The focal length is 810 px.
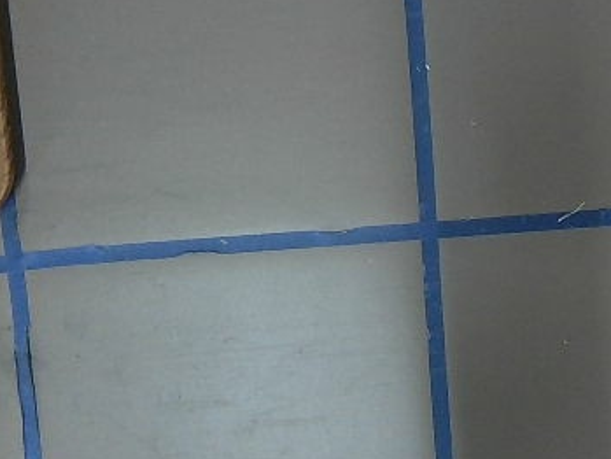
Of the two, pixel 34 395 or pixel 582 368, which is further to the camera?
pixel 34 395

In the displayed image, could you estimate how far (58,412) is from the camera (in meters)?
0.497

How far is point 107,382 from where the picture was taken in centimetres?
49.2

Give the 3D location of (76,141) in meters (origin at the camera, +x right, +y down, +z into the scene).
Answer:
(-0.131, -0.051, 0.483)

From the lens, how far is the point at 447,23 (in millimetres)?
451

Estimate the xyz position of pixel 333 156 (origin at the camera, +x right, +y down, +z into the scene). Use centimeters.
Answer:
(1.6, -4.2, 46.5)

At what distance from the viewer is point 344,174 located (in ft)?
1.524

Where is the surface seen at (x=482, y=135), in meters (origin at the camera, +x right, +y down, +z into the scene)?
(0.100, -0.053, 0.452)

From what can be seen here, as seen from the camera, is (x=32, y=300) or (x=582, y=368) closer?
(x=582, y=368)

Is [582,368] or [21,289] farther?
[21,289]

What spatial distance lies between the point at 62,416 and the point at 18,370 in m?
0.037

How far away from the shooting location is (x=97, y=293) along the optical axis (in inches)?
19.24

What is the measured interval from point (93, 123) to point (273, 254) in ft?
0.419

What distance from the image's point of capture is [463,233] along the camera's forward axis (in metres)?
0.458

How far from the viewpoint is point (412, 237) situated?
46.2 centimetres

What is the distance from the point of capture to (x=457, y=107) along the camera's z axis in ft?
1.487

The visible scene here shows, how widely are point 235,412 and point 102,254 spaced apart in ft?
0.394

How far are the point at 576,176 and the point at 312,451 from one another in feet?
0.728

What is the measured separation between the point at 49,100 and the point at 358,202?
186mm

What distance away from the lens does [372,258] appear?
0.466 meters

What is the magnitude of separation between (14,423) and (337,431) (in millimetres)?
191
